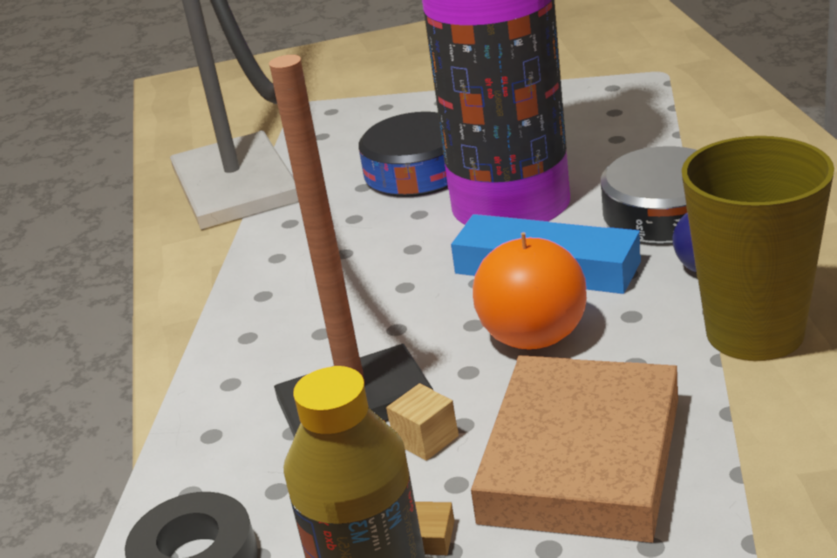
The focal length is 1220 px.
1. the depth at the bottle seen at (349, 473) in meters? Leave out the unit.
0.517
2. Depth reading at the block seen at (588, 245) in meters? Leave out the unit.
0.791
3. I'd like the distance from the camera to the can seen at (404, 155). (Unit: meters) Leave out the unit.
0.912
